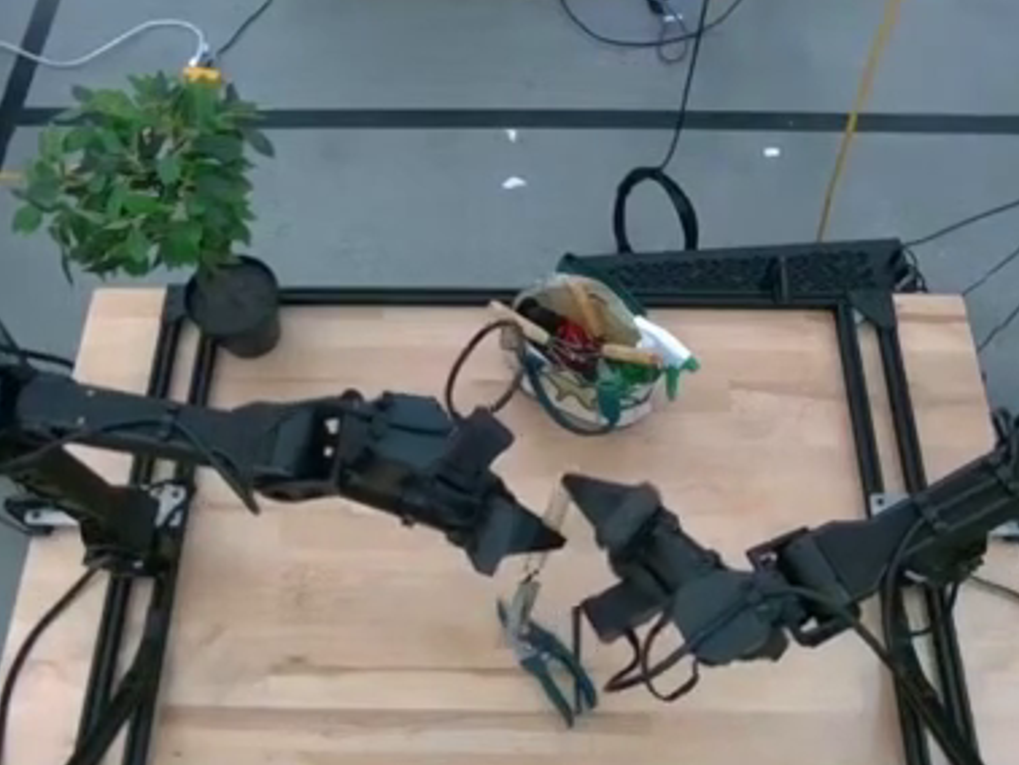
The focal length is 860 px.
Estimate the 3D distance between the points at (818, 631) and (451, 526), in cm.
29.9
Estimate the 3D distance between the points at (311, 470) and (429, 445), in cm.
10.8
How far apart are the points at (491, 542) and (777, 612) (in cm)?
21.8
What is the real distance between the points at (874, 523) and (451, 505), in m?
0.332
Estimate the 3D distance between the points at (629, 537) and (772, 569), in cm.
11.2
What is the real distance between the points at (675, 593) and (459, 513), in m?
0.187
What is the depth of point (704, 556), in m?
0.680
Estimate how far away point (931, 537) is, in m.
0.635
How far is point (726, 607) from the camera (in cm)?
58.8
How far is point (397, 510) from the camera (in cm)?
71.5
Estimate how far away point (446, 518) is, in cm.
72.0
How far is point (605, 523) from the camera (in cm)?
63.6
